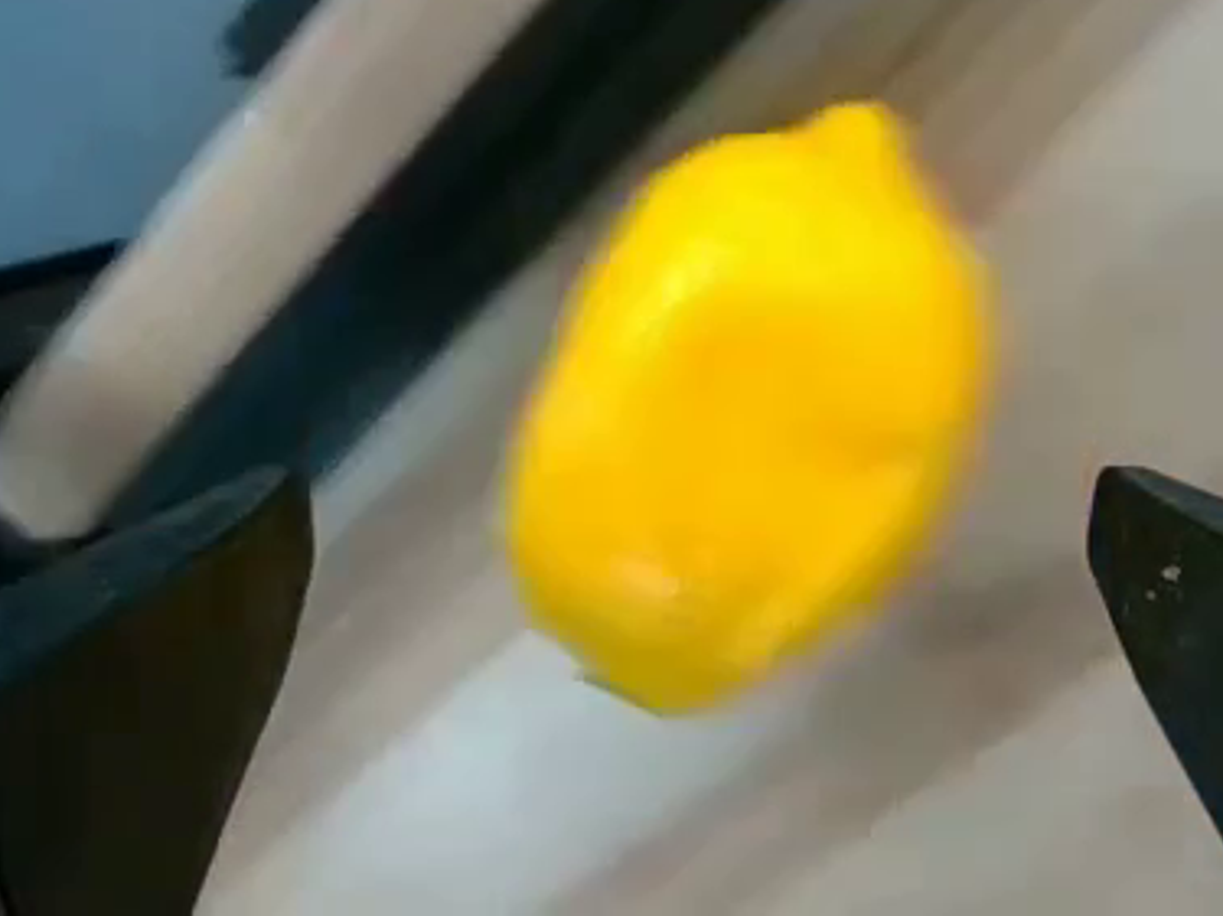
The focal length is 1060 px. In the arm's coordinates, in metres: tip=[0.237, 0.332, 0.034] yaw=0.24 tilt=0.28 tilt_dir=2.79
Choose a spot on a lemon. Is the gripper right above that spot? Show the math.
Lemon: pixel (748, 409)
Going straight down, the gripper lands at: (714, 522)
Error right in the image ~ 0.003 m
Error up in the image ~ 0.014 m
Image right, in the arm's axes = (cos(yaw), sin(yaw)) = (cos(0.24), sin(0.24)) = (0.971, 0.238)
Image up, in the arm's axes = (-sin(yaw), cos(yaw)) = (-0.238, 0.971)
Move = error right * image right + error up * image up = 0.003 * (0.971, 0.238) + 0.014 * (-0.238, 0.971) = (0.000, 0.014) m
Target = tip + move = (0.237, 0.332) + (0.000, 0.014) = (0.237, 0.346) m
Length of the move = sqrt(0.000**2 + 0.014**2) = 0.014 m
Lined up (within 0.02 m)? 0.014 < 0.02, so yes
